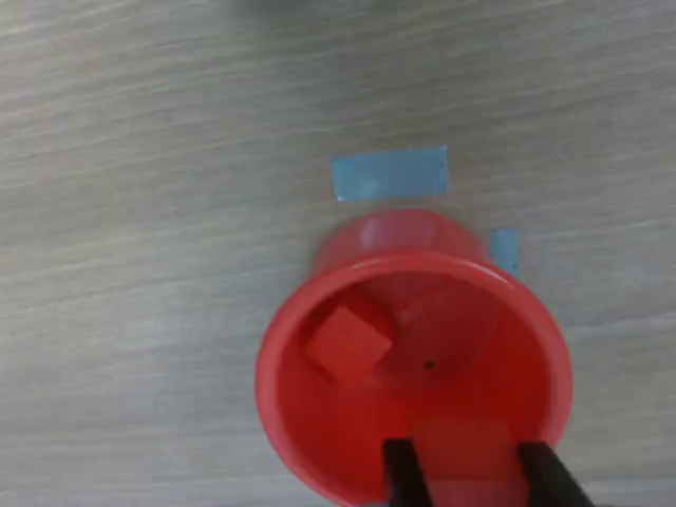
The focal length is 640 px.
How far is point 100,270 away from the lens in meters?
0.269

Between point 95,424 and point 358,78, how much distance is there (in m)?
0.194

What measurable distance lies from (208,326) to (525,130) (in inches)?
5.92

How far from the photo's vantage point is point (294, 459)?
213 mm

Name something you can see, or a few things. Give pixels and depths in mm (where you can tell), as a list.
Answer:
- red bin [411,284]: 258 mm
- held red cube [465,450]

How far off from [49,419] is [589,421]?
24.1 centimetres

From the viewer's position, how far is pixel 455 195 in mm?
249

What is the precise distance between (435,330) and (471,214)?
0.050 m

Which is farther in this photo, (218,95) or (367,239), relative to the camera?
(218,95)

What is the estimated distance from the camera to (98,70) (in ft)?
0.786

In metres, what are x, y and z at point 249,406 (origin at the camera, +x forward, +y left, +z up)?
(0.289, 0.039, -0.067)

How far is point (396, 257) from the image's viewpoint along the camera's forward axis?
184mm

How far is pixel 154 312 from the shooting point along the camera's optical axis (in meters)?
0.275

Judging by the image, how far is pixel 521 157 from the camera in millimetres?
242

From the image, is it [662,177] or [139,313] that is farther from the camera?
[139,313]

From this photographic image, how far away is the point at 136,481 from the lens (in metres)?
0.308

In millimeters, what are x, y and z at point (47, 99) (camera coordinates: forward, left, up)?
(245, 109, 58)

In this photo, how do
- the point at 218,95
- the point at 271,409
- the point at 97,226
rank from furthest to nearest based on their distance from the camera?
1. the point at 97,226
2. the point at 218,95
3. the point at 271,409
